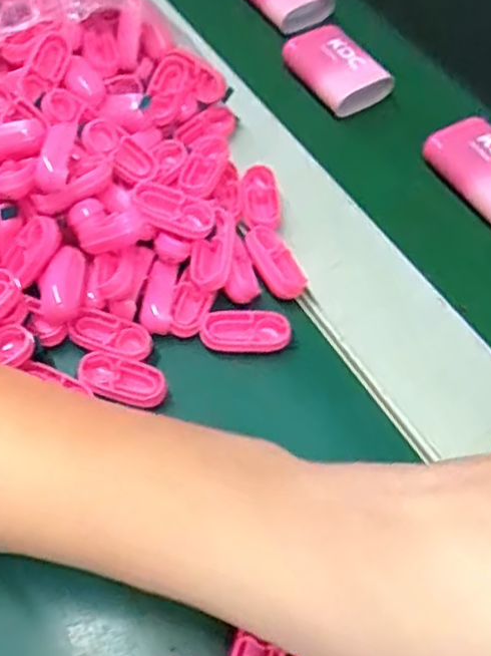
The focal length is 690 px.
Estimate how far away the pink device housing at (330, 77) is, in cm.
35.0
